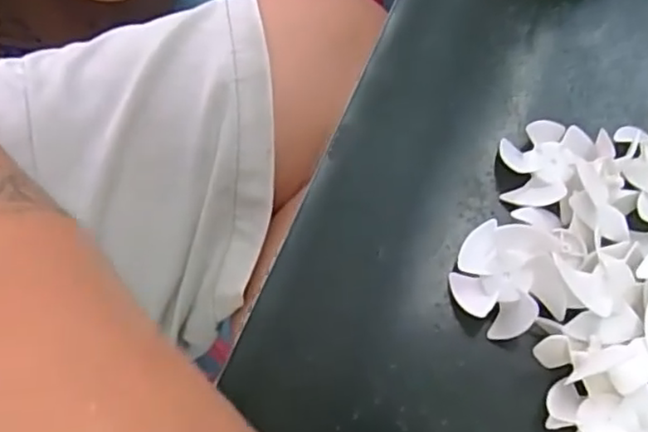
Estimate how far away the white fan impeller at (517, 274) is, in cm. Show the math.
Opposite edges: (524, 211), (524, 332)
Physical span ≈ 4.4 cm
Span in pixels = 332 − 211 = 121 px
Focal length ≈ 650 px
Depth = focal length × physical span / span in pixels = 650 × 4.4 / 121 = 23.6 cm
